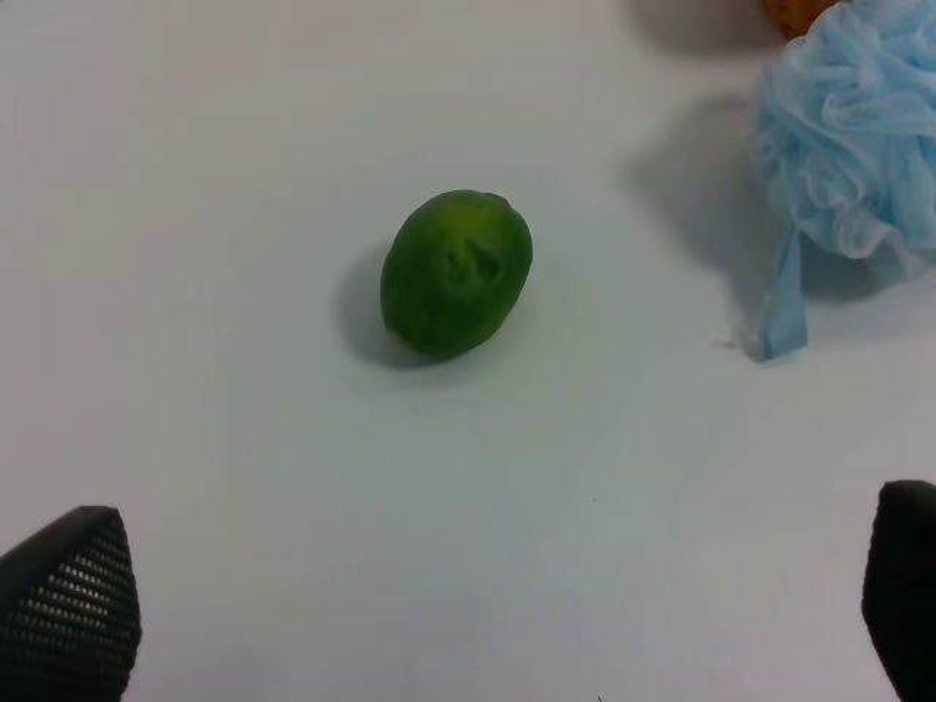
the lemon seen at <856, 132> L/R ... right
